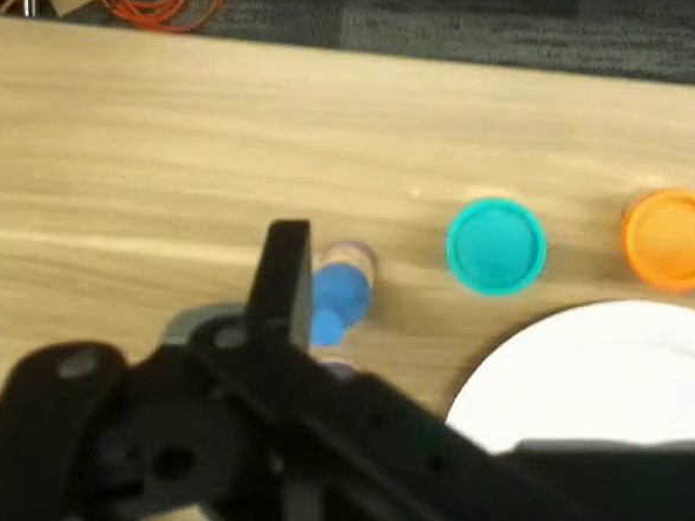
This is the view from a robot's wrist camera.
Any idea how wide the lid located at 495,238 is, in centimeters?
5.0
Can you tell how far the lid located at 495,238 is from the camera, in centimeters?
43.7
